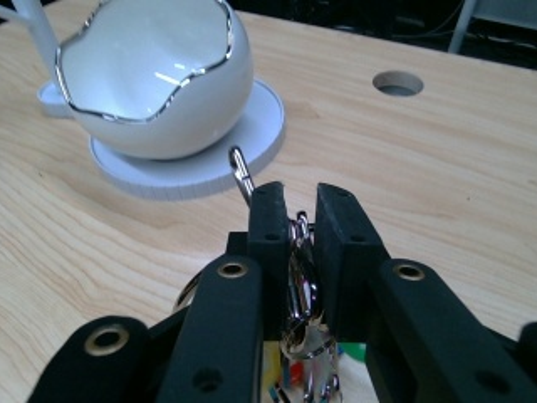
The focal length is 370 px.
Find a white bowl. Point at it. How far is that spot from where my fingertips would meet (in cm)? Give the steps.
Where the fingertips would meet: at (298, 222), depth ≈ 11.2 cm
White bowl: at (155, 62), depth ≈ 31.2 cm
Forward = object depth - fingertip depth = 31.2 - 11.2 = 20.0 cm
Right of the fingertips ≈ -10.7 cm
Down from the fingertips ≈ -12.5 cm
Distance = √(forward² + right² + down²) = √(20.0² + (-10.7)² + (-12.5)²) = 25.9 cm
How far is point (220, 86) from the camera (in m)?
0.230
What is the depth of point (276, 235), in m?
0.081
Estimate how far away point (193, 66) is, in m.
0.307
